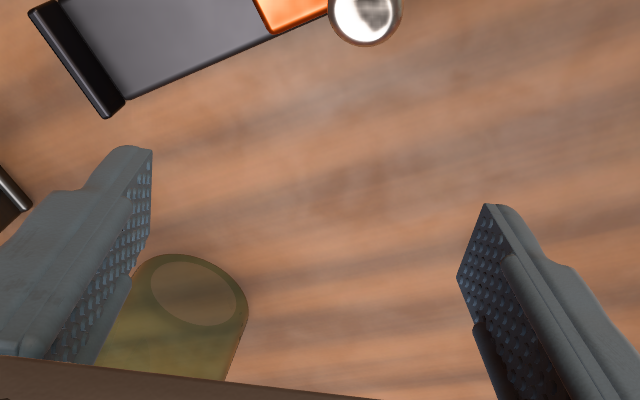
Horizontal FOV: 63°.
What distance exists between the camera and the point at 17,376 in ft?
0.197

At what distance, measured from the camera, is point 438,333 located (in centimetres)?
30.8

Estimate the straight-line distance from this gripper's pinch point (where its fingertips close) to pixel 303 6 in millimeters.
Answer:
69

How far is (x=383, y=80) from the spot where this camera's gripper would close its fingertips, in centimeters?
9.5

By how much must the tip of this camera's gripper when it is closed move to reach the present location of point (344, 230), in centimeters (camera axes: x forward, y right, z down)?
(12.2, 1.4, 1.1)

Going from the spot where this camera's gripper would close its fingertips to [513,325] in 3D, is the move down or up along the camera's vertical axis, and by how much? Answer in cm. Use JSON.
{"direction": "down", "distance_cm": 2.4}

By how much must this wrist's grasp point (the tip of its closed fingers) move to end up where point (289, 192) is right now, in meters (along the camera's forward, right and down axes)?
(0.114, -0.014, -0.009)

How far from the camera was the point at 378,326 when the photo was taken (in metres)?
0.314

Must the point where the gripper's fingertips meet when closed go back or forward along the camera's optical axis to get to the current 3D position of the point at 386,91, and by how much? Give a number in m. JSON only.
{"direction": "forward", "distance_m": 0.073}

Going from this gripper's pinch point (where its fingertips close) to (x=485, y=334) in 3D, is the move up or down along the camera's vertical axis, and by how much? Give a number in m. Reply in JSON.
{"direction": "down", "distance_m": 0.030}

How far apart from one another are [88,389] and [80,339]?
50 millimetres

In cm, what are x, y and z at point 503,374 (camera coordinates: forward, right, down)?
(12.2, 4.3, 4.1)

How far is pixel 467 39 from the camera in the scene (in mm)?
207

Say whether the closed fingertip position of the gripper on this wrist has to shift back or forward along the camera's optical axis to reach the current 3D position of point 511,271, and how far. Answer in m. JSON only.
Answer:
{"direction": "back", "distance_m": 0.030}

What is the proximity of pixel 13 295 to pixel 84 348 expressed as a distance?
0.089ft

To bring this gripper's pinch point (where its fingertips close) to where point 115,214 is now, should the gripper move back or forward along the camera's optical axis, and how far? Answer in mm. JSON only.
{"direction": "back", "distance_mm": 42}

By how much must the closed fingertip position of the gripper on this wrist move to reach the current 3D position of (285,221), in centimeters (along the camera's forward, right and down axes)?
(12.6, -1.7, 0.6)

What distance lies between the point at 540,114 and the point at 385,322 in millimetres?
152

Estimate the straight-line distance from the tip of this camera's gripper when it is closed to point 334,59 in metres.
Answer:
0.095

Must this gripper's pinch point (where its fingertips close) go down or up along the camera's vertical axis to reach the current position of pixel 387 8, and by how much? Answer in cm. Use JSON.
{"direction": "up", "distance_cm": 5.9}
